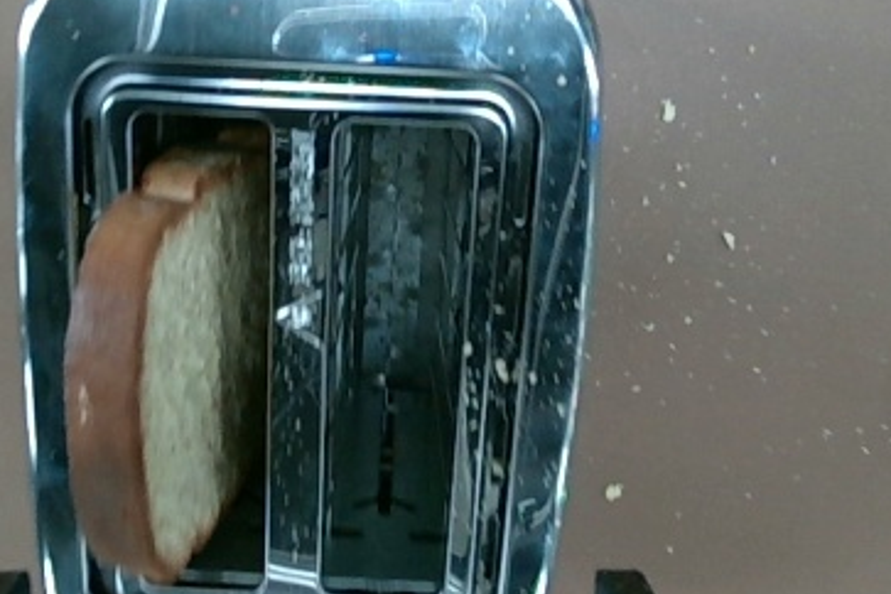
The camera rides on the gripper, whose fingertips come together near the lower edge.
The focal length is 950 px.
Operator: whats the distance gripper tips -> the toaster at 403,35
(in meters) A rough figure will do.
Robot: 0.13 meters
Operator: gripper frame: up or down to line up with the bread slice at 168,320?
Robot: up
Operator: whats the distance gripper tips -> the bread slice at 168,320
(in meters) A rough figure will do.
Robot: 0.08 meters
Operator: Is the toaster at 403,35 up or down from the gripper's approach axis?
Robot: up
